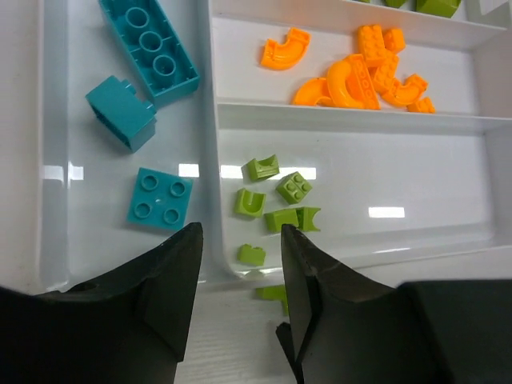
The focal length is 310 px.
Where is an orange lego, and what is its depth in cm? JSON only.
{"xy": [280, 56], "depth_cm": 22.3}
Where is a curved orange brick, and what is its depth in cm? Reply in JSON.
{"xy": [401, 95], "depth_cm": 25.2}
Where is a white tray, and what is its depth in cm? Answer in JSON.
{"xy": [411, 186], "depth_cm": 25.6}
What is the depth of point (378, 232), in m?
0.24
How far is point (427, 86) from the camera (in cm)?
27.3
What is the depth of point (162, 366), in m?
0.09
